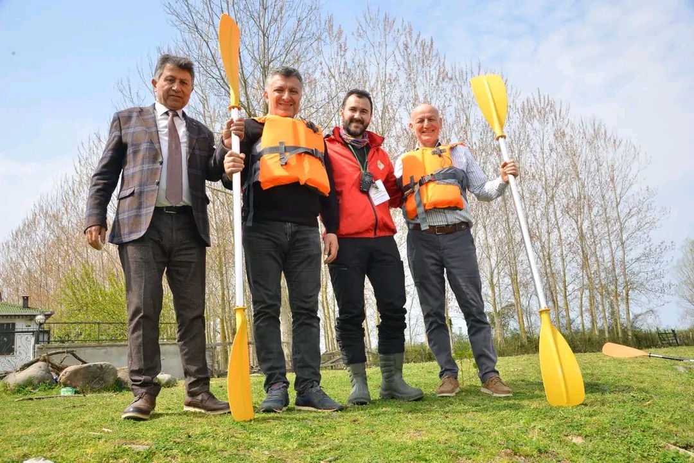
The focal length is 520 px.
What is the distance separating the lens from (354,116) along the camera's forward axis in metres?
3.68

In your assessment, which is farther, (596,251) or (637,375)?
(596,251)

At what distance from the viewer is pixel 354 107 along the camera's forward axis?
3678mm

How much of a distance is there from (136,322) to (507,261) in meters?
17.5

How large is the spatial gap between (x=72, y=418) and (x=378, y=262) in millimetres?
2005

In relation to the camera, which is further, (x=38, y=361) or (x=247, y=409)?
(x=38, y=361)

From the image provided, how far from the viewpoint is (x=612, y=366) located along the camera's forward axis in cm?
477

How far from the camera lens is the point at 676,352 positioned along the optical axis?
950cm

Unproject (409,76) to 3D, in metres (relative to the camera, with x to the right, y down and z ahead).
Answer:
(1.94, -4.87, 16.20)

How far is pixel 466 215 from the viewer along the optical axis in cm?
372

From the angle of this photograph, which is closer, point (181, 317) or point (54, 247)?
point (181, 317)

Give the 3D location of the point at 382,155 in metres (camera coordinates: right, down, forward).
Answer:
(0.26, -0.55, 3.77)

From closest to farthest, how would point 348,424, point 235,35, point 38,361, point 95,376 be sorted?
point 348,424, point 235,35, point 95,376, point 38,361

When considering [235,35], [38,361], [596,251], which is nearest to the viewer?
[235,35]

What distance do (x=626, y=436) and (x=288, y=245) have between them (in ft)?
6.46

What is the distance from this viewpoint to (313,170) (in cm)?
316

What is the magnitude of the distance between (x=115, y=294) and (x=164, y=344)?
5.82 m

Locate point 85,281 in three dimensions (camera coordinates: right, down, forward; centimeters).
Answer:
(-947, 181, 1873)

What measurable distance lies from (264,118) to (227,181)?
0.47 meters

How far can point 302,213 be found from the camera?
126 inches

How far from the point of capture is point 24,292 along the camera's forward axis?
87.7 feet

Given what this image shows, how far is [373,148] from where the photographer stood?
3748 mm

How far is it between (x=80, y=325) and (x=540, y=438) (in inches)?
738
